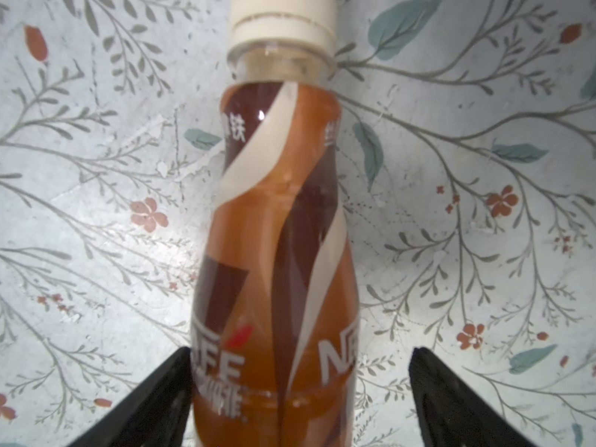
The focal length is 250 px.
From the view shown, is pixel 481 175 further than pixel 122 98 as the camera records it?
Yes

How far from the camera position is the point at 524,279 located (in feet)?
0.447

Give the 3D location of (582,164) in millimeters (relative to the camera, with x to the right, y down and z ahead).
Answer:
(139, -27, 118)

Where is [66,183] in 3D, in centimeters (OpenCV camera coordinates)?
(-8.9, -1.5, 9.9)

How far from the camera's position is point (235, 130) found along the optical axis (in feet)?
0.225

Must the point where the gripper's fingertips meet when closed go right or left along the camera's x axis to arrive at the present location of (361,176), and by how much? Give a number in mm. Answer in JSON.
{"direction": "right", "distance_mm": 26}

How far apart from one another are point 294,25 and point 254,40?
0.011 meters

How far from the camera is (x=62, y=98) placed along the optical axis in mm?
91

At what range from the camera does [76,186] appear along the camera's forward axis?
0.100 meters

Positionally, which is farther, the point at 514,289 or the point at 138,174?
the point at 514,289

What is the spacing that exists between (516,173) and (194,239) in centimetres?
15.2

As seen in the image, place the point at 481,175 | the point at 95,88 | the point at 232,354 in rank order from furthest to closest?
the point at 481,175 → the point at 95,88 → the point at 232,354

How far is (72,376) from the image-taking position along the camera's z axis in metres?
0.126

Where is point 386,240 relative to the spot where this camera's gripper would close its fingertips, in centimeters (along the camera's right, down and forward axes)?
(4.1, -4.1, 2.5)

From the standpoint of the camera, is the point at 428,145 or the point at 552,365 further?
the point at 552,365

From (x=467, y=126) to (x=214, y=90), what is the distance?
107 millimetres

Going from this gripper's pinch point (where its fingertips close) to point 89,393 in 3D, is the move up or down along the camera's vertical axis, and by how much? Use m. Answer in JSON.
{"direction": "down", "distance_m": 0.032}

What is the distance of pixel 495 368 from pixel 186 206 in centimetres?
19.9

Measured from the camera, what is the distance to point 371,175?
0.110 meters

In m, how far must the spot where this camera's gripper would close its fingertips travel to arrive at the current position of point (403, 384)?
0.094

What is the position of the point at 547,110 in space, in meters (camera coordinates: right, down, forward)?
(0.112, -0.048, 0.108)

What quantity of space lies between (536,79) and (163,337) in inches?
7.94

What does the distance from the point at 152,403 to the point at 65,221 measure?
79 millimetres

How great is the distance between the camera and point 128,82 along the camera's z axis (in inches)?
3.57

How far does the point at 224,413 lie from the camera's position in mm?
65

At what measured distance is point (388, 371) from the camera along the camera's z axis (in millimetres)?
147

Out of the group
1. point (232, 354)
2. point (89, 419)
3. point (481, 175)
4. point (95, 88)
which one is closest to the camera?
point (232, 354)
